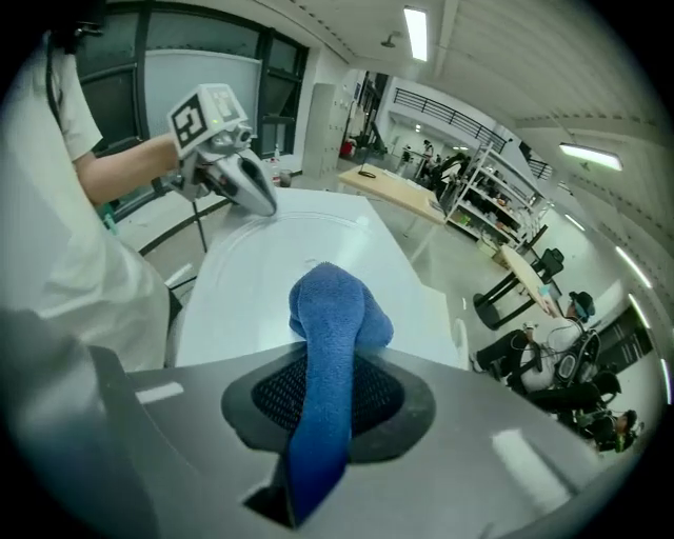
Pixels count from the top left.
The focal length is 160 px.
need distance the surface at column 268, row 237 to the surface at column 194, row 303 126 mm
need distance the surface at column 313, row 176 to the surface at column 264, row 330 3382 mm
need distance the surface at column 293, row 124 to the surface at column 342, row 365 3606 mm
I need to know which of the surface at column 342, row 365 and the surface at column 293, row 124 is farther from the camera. the surface at column 293, row 124
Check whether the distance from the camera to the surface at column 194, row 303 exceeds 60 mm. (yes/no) yes
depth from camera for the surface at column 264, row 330 133 mm
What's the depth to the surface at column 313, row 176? 2949 mm
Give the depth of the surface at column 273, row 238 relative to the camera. 213 mm
